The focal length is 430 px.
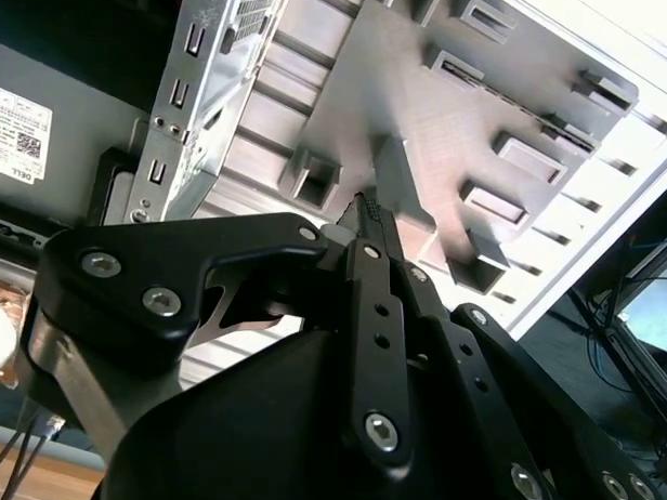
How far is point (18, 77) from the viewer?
0.598 feet

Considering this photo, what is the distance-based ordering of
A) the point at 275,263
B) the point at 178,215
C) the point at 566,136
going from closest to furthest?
1. the point at 275,263
2. the point at 178,215
3. the point at 566,136

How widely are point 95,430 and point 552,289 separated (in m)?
0.442

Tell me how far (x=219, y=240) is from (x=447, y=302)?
37.3cm

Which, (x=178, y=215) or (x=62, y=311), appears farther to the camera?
(x=178, y=215)

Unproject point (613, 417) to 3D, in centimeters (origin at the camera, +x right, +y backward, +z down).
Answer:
(116.0, -175.1, 69.4)

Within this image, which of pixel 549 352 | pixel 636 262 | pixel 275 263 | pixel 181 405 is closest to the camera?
pixel 181 405

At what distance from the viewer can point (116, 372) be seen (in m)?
0.074

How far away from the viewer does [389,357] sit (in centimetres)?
8.3

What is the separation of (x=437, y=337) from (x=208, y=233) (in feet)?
0.191

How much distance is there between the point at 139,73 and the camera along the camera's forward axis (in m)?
0.220

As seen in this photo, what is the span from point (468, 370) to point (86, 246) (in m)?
0.079

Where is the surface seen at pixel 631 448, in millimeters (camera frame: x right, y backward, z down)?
(1335, -1890, 890)

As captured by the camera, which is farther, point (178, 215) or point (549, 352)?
point (549, 352)

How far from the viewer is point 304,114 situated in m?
0.343

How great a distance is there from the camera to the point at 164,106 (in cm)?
17.4

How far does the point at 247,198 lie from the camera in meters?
0.385

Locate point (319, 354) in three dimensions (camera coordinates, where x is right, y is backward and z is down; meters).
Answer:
(-0.003, -0.086, 0.021)

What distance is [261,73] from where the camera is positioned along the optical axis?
32.8cm

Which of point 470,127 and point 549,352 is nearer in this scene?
point 470,127

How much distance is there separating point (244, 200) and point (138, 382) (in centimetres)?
32.2

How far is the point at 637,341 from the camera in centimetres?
126.7

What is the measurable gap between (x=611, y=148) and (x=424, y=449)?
14.44 inches
